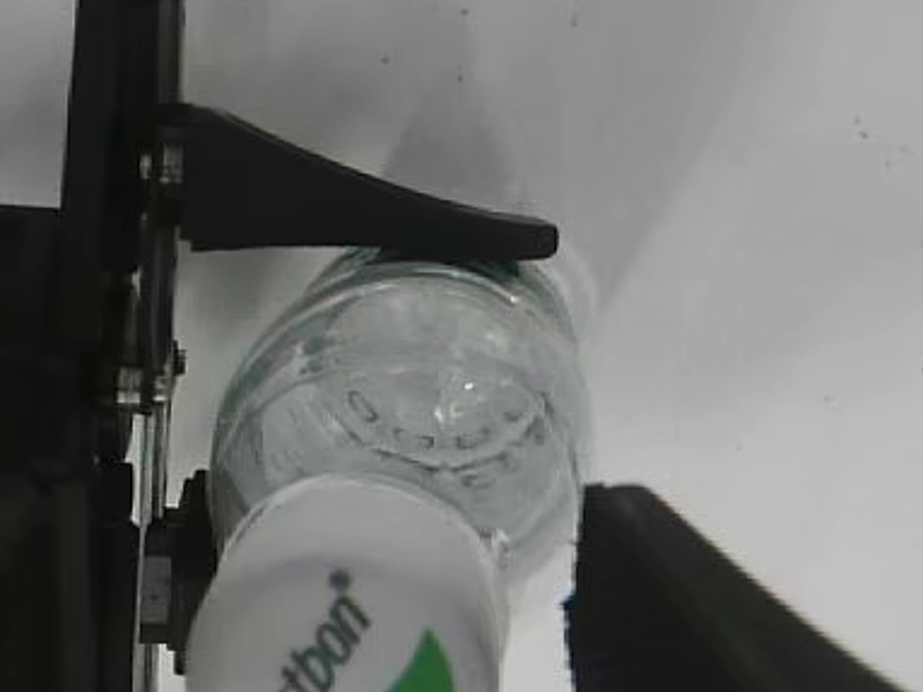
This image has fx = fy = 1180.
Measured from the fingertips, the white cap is 0.9 cm away.
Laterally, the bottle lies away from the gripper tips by 1.2 cm to the right.
